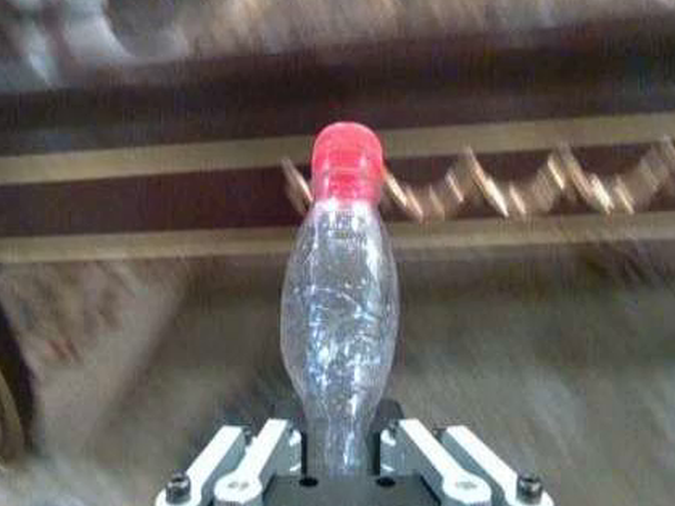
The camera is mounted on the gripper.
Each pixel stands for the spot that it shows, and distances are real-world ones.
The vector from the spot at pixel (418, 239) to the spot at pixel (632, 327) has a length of 61.8 cm.
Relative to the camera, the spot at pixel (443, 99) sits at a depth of 60.9 cm.
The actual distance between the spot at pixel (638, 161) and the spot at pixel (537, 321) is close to 50.9 cm.
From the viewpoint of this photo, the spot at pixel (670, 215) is 63.0 cm away.
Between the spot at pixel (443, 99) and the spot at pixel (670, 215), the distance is 28.8 cm.
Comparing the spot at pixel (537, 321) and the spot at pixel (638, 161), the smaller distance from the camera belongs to the spot at pixel (638, 161).
